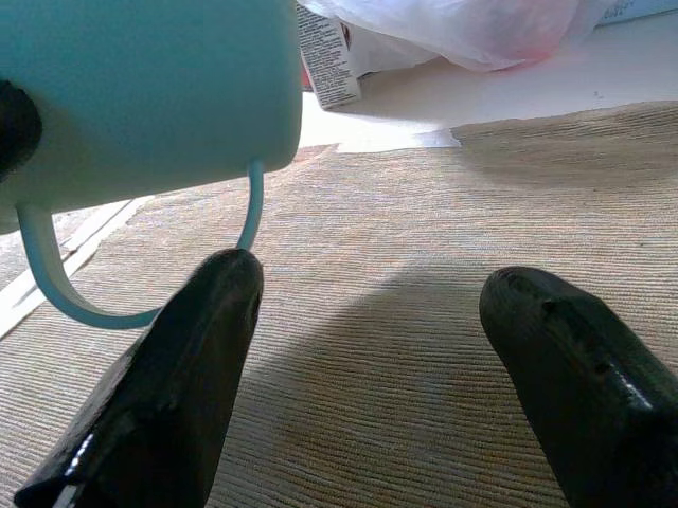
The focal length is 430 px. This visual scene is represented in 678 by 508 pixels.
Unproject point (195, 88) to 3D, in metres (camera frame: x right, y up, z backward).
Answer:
(-0.030, 0.033, -0.090)

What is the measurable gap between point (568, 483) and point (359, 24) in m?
0.224

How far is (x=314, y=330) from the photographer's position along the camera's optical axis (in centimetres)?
13.1

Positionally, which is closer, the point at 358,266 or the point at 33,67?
the point at 33,67

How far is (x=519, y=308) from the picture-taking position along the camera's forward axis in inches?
3.25

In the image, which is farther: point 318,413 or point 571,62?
point 571,62

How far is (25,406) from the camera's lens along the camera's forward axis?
144mm

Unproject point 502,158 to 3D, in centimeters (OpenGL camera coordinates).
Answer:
(6.8, 3.6, -17.7)

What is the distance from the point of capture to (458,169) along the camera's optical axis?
0.181m

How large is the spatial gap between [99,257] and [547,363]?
0.713 feet

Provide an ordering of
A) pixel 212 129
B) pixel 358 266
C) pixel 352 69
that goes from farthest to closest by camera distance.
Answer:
pixel 352 69 > pixel 358 266 > pixel 212 129

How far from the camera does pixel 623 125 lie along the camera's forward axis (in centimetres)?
16.7

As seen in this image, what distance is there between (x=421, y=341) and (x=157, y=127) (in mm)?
83

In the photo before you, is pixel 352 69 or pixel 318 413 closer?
pixel 318 413

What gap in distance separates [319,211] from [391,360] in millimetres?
91

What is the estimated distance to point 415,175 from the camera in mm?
188

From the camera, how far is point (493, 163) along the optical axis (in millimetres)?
176

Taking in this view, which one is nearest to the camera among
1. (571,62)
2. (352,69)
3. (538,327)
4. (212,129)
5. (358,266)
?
(538,327)

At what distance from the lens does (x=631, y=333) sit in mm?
66

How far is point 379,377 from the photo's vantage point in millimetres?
110

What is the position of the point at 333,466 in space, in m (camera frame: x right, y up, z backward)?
(-0.001, -0.050, -0.096)

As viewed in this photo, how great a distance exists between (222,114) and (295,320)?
0.068 meters

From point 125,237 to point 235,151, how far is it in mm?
157
